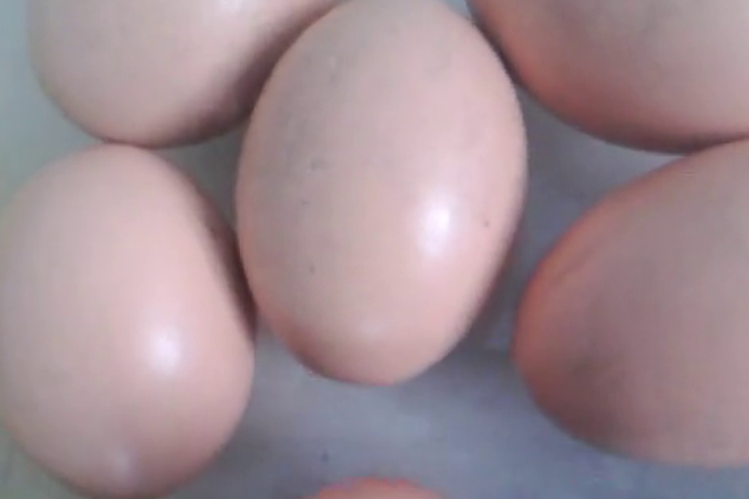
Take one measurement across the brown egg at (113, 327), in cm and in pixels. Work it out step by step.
Actual size ≈ 5.4 cm
Opposite edges: (74, 154), (153, 498)
Size in pixels = √((153 - 74)² + (498 - 154)²) = 353 px
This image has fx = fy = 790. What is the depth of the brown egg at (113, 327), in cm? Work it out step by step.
Distance from the camera = focal length × actual size / size in pixels = 790 × 5.4 / 353 = 12.1 cm
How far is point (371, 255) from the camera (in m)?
0.103
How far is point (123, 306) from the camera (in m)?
0.111
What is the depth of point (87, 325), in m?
0.110
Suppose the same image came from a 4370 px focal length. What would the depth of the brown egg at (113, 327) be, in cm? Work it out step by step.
Distance from the camera = focal length × actual size / size in pixels = 4370 × 5.4 / 353 = 66.8 cm
